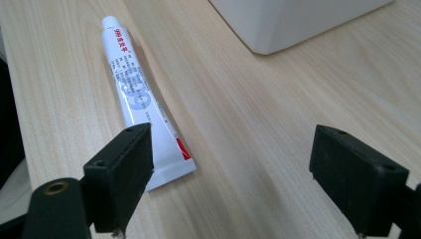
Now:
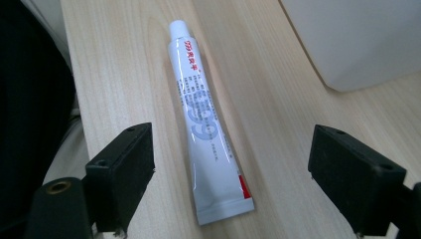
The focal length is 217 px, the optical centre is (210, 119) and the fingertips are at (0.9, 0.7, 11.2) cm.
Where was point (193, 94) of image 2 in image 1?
[125, 72]
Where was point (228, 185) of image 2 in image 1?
[167, 149]
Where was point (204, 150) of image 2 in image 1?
[138, 119]
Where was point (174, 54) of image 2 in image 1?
[105, 41]
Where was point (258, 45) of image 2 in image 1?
[189, 30]
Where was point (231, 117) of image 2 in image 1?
[169, 92]
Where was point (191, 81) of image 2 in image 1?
[121, 61]
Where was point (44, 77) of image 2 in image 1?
out of view
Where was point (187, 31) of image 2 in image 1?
[117, 22]
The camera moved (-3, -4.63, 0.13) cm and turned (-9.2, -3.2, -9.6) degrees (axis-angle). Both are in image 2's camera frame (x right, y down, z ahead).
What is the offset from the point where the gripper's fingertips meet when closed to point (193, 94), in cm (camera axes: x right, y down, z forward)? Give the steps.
Match in image 1: (125, 72)
Lens distortion: small
Corrected for the turn = (125, 72) rotated by (9.2, 3.2, 9.6) degrees = (147, 22)
Disparity in y = 22 - 94 = -72 px
Pixels from centre = 22 - 119 = -97 px
Depth = (focal length * move down - pixels from centre * move ahead) / disparity = (217 * (-4.63) - (-97) * 0.13) / (-72) = (-1004.71 - (-12.61)) / (-72) = -992.1 / (-72) = 13.8 cm
Right of the camera = (x - centre x) * depth / focal length = (193 - 210) * 13.8 / 217 = -1.1 cm
Down from the camera = (y - centre y) * depth / focal length = (94 - 119) * 13.8 / 217 = -1.6 cm
Offset = (right, down, depth) - fingertips = (-1.1, -1.6, 13.8) - (0.9, 0.7, 11.2) = (-2.0, -2.3, 2.6) cm
Would closing now pinch that exact spot? no
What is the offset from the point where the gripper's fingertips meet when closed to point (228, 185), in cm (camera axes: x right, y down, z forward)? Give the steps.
Match in image 1: (167, 149)
Lens distortion: small
Corrected for the turn = (167, 149) rotated by (9.2, 3.2, 9.6) degrees = (178, 108)
Disparity in y = 108 - 185 = -77 px
Pixels from centre = 108 - 119 = -11 px
Depth = (focal length * move down - pixels from centre * move ahead) / disparity = (217 * (-4.63) - (-11) * 0.13) / (-77) = (-1004.71 - (-1.43)) / (-77) = -1003.28 / (-77) = 13.0 cm
Right of the camera = (x - centre x) * depth / focal length = (228 - 210) * 13.0 / 217 = 1.1 cm
Down from the camera = (y - centre y) * depth / focal length = (185 - 119) * 13.0 / 217 = 4.0 cm
Offset = (right, down, depth) - fingertips = (1.1, 4.0, 13.0) - (0.9, 0.7, 11.2) = (0.2, 3.3, 1.8) cm
Would closing now pinch that exact spot? no
